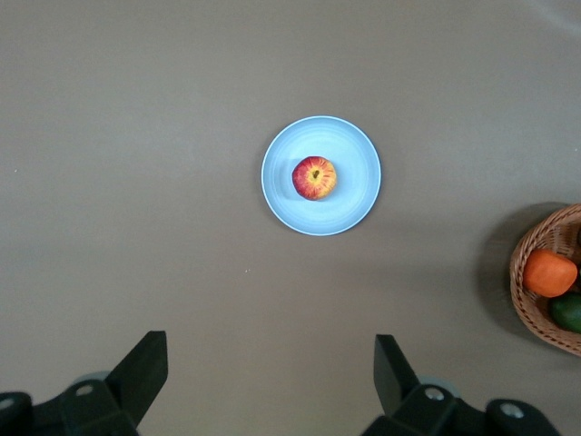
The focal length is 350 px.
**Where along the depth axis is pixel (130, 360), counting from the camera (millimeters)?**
approx. 124 millimeters

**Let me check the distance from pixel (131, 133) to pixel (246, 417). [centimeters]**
approx. 57.3 centimeters

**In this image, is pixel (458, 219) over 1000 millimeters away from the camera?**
no

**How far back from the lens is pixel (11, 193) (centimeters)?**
approx. 63.7 centimeters

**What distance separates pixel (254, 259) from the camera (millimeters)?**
approx. 637 millimeters

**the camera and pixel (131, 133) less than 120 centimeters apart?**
yes

